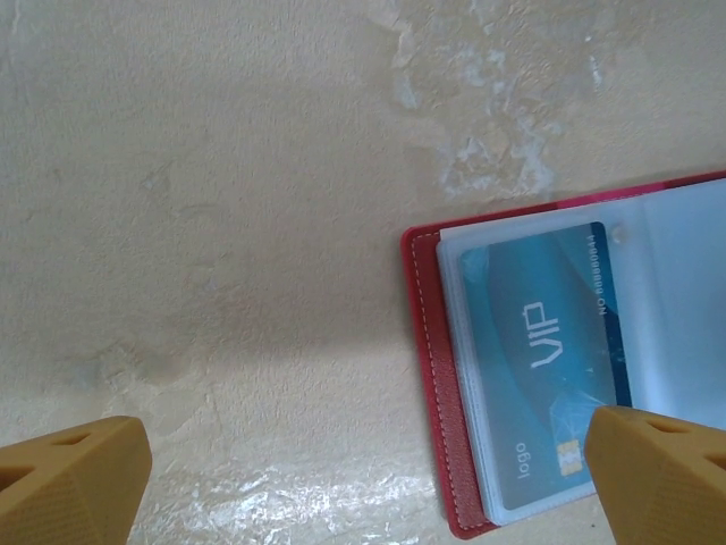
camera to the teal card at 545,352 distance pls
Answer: 5.6 inches
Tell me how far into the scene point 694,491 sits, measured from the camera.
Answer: 2.5 inches
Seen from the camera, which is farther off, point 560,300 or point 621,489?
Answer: point 560,300
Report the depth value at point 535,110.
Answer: 6.0 inches
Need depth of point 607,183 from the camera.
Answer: 6.2 inches
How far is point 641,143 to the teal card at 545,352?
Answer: 3.4 inches
